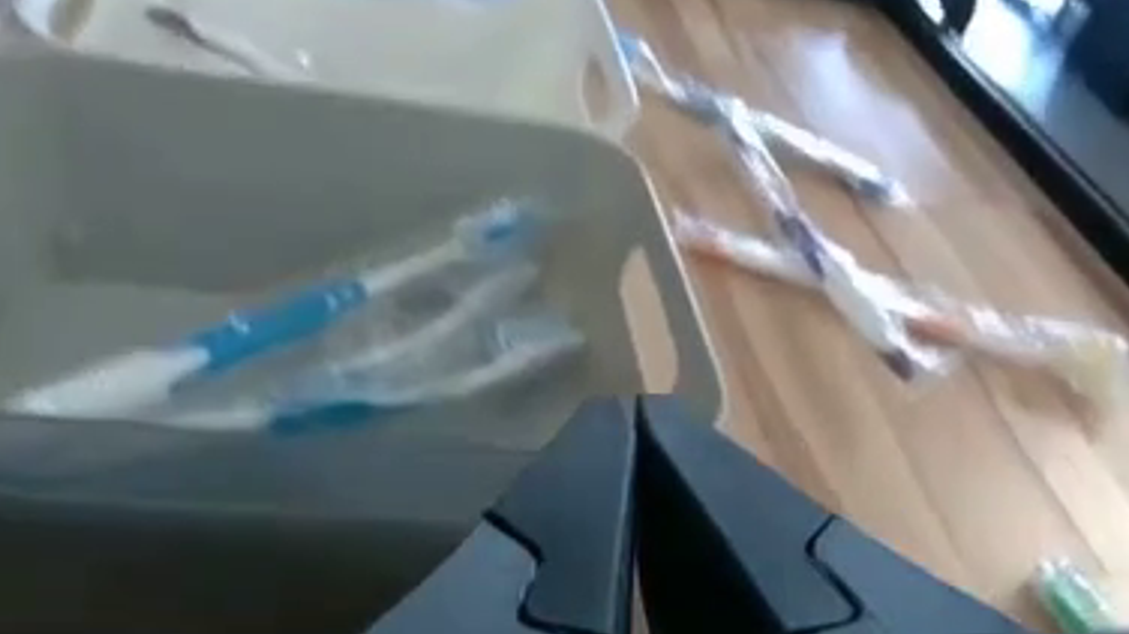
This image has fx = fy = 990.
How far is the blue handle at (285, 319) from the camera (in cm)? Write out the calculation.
Actual size ≈ 4.6 cm
Endpoints: (206, 350), (366, 288)
Apparent size = √((366 − 206)² + (350 − 288)²) = 172 px
Distance from the camera = focal length × actual size ÷ apparent size = 990 × 4.6 ÷ 172 = 26.5 cm
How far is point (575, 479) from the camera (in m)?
0.08
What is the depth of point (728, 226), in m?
0.45
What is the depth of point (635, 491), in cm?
8.4
